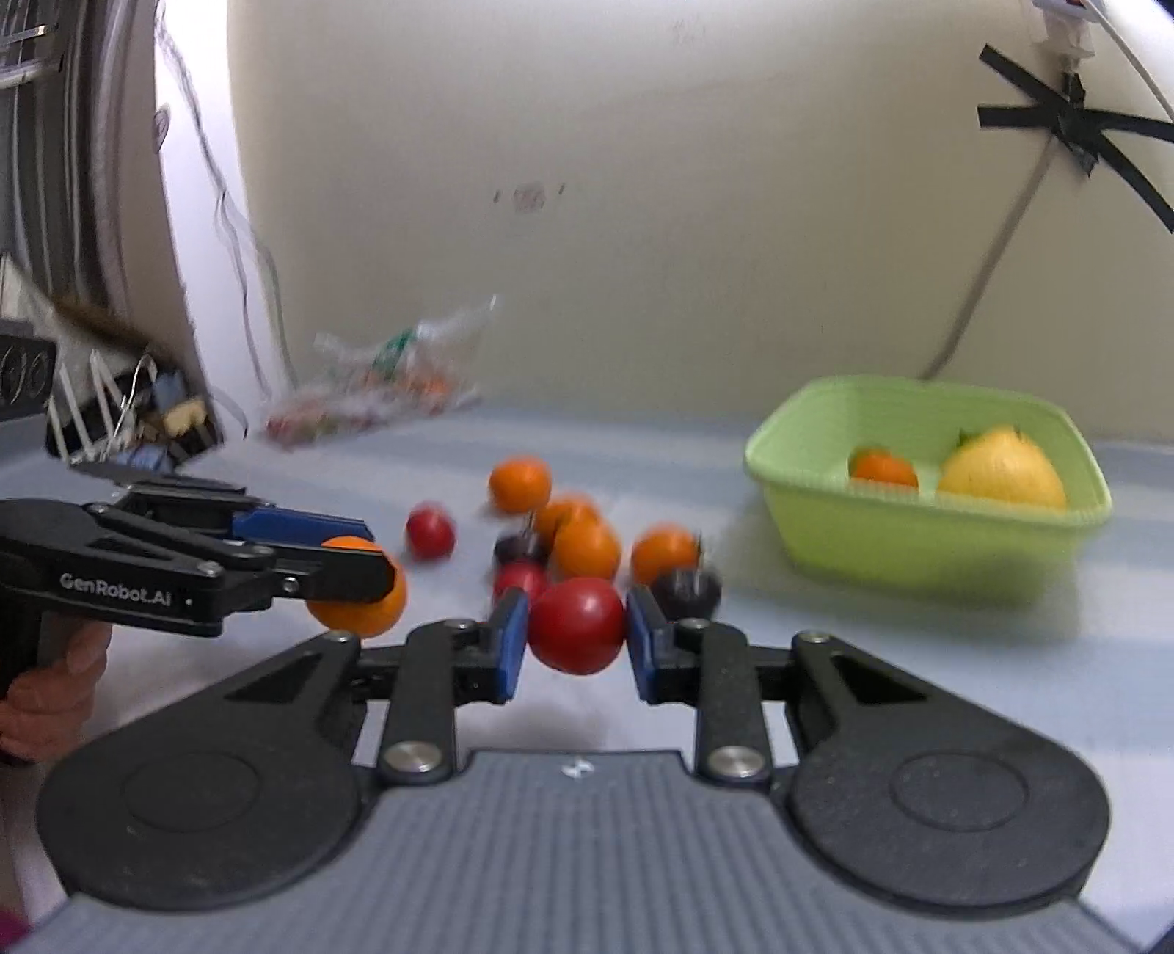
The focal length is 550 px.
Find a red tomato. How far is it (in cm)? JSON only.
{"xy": [577, 621], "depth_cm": 13.3}
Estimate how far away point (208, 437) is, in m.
0.74
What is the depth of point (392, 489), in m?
0.42
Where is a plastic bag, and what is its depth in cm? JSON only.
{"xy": [422, 372], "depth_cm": 61.1}
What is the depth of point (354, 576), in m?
0.17
